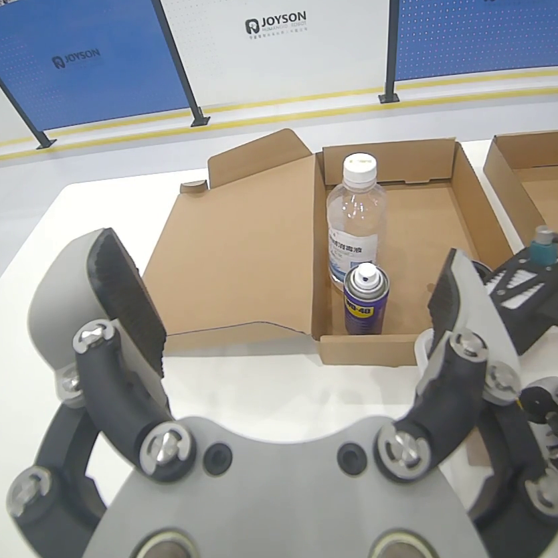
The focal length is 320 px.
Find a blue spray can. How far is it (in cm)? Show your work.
Position in the image: (366, 302)
Opposite edges: (344, 299), (387, 299)
Span in pixels = 387 - 344 = 43 px
True span ≈ 4.1 cm
Distance = focal length × true span / span in pixels = 320 × 4.1 / 43 = 30.5 cm
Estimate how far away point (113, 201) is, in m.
0.63
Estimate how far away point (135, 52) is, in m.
2.23
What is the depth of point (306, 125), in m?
2.22
